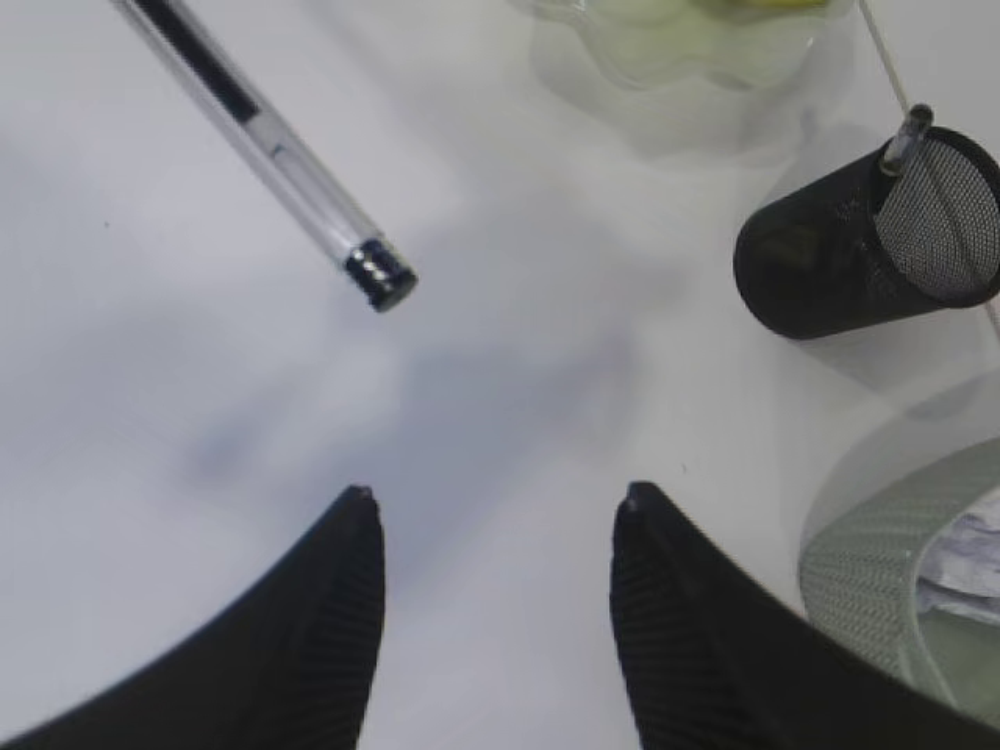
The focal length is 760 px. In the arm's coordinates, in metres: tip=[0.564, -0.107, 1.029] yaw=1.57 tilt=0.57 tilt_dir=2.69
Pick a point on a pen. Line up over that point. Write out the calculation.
Pen: pixel (238, 108)
Spot straight below the gripper: (347, 441)
Gap right in the picture ≈ -0.039 m
Gap up in the picture ≈ 0.060 m
Picture right, in the arm's axes = (cos(yaw), sin(yaw)) = (cos(1.57), sin(1.57)) = (0.001, 1.000)
Picture up, in the arm's axes = (-sin(yaw), cos(yaw)) = (-1.000, 0.001)
Move = gap right * picture right + gap up * picture up = -0.039 * (0.001, 1.000) + 0.060 * (-1.000, 0.001) = (-0.060, -0.039) m
Target = tip + move = (0.564, -0.107) + (-0.060, -0.039) = (0.504, -0.146) m
Distance to move = sqrt((-0.060)^2 + (-0.039)^2) = 0.072 m
Already lined up (within 0.02 m)? 0.072 >= 0.02, so no
